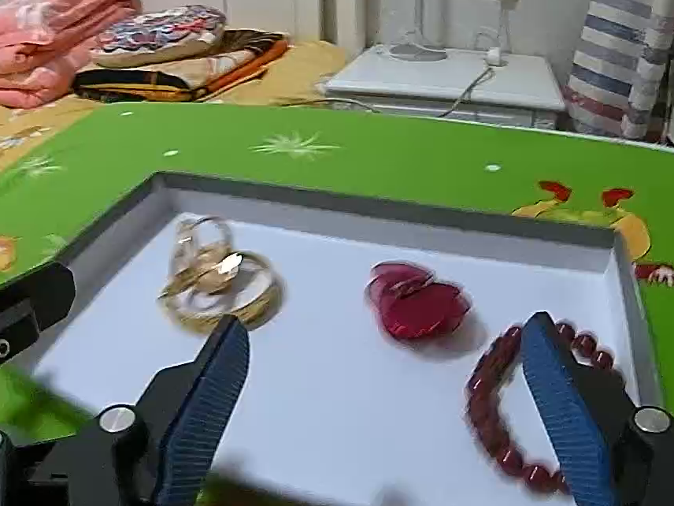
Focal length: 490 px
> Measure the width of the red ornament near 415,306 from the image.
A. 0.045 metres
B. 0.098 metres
A. 0.045 metres
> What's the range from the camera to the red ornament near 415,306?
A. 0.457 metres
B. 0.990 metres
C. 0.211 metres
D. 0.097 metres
C. 0.211 metres
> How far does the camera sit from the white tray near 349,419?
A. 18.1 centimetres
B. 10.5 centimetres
A. 18.1 centimetres
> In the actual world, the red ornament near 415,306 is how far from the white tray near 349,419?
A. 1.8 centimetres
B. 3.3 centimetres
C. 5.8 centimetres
C. 5.8 centimetres
